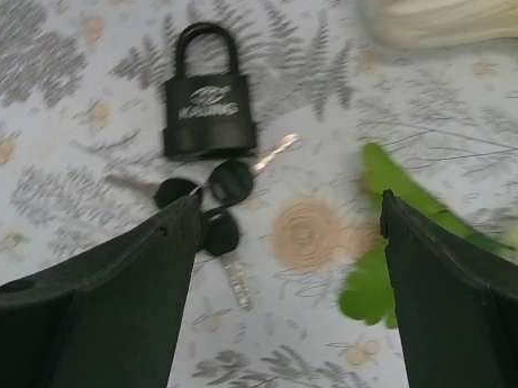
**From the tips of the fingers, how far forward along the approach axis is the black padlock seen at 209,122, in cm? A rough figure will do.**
10 centimeters

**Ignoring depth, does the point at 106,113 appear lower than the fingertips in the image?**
no

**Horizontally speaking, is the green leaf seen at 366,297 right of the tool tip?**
yes

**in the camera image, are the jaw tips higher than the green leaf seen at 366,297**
yes

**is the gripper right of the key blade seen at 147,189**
yes

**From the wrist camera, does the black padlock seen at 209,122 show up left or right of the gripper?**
left

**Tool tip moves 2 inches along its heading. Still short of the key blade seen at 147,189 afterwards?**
yes

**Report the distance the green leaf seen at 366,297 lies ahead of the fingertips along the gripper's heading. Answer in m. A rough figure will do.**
0.02 meters

